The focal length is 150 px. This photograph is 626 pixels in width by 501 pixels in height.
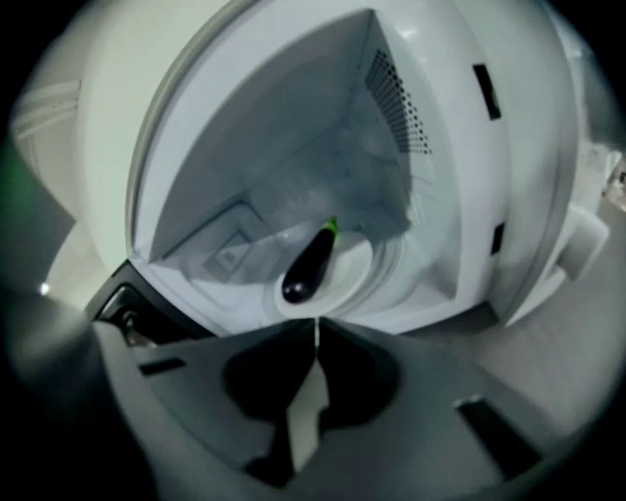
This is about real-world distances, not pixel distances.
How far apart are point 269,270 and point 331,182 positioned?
0.754 ft

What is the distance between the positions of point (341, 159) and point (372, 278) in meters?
0.228

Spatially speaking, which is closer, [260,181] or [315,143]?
[315,143]

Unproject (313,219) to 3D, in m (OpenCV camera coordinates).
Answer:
(-0.007, -0.065, 0.349)

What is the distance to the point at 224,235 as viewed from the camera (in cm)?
27.1

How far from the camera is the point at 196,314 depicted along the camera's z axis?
0.158 meters

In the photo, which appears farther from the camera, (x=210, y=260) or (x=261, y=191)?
(x=261, y=191)

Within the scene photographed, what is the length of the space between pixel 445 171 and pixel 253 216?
0.370 metres

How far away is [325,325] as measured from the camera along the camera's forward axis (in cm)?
8.8

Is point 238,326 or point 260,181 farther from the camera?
point 260,181

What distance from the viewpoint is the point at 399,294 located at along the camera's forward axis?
0.398ft

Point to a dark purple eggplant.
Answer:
(311, 261)

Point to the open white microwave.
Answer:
[292, 128]

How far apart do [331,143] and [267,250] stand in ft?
0.893

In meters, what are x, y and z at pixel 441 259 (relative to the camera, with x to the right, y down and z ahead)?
(0.102, 0.011, 0.098)

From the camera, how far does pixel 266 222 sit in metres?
0.373

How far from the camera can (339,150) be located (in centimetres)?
24.8

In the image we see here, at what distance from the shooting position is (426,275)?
0.378 ft

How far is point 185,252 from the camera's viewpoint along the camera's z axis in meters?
0.179

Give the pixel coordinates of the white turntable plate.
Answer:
(364,266)
